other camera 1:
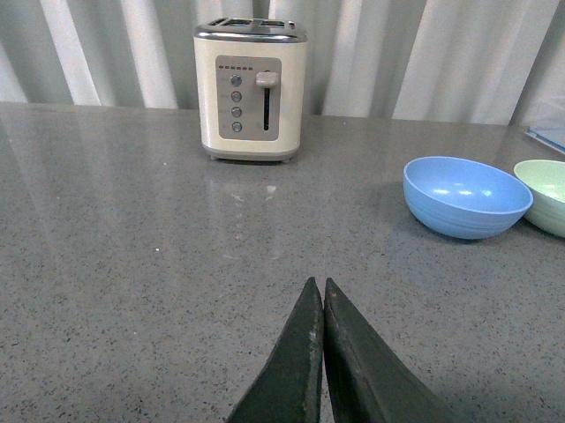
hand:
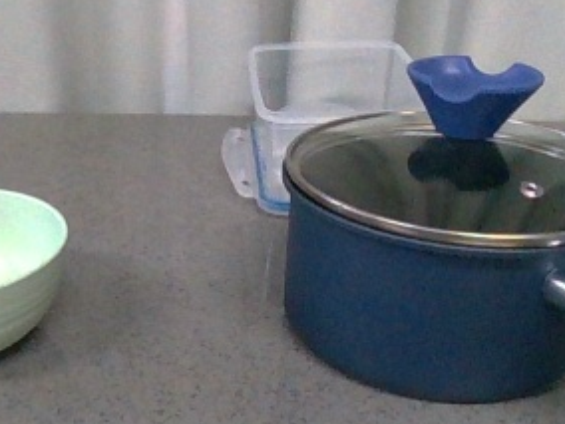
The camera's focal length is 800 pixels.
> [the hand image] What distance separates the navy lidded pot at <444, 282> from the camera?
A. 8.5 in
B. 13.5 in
B. 13.5 in
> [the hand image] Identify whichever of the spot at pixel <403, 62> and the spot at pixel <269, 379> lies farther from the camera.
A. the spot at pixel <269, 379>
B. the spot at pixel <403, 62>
B. the spot at pixel <403, 62>
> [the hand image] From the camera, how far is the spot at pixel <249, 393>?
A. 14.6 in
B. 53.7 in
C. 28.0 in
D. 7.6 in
A. 14.6 in
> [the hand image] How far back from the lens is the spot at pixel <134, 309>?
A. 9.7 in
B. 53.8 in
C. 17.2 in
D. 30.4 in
C. 17.2 in
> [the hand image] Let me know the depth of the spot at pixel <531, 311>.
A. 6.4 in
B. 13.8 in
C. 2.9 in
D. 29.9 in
B. 13.8 in
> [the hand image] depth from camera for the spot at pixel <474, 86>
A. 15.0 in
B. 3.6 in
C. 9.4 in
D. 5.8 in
A. 15.0 in
